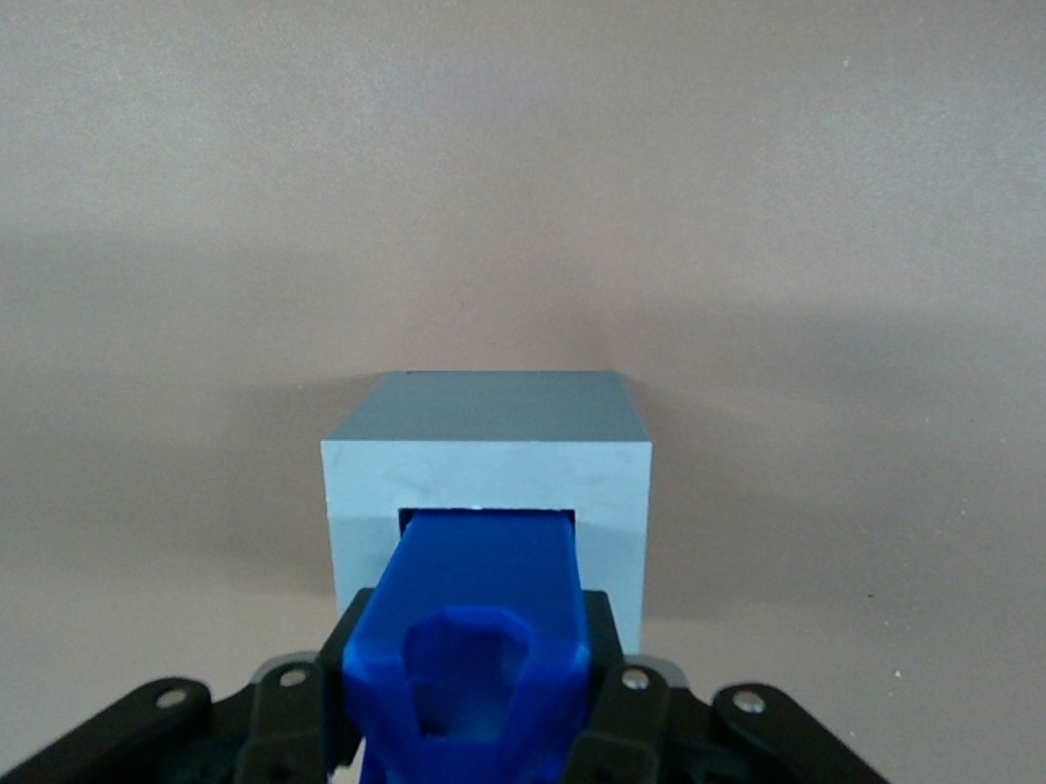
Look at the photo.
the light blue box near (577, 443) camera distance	17 cm
